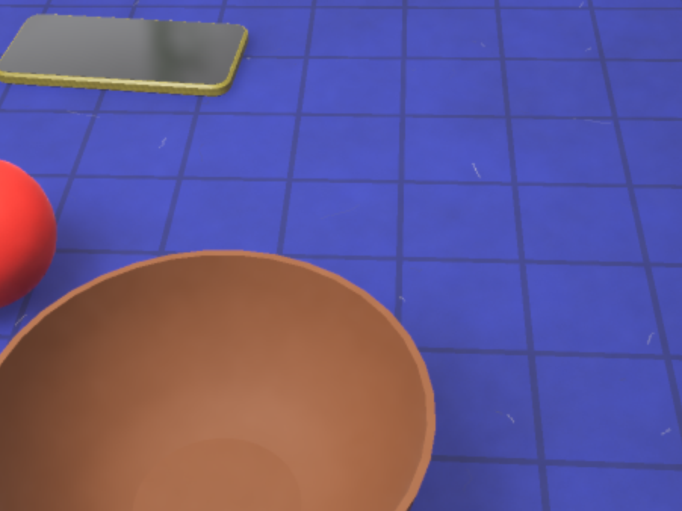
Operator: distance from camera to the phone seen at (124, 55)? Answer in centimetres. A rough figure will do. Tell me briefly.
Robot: Approximately 66 centimeters.
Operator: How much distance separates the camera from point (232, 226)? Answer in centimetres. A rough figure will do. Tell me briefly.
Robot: It's roughly 55 centimeters from the lens.
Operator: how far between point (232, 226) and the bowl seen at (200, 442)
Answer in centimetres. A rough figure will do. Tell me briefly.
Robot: Best guess: 14 centimeters.
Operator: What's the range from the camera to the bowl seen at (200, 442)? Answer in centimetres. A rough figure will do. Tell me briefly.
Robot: 45 centimeters from the camera.
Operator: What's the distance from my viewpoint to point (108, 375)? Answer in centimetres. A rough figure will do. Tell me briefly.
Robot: Somewhere near 45 centimeters.
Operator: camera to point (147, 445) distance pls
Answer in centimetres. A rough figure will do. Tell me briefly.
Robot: Maybe 45 centimeters.
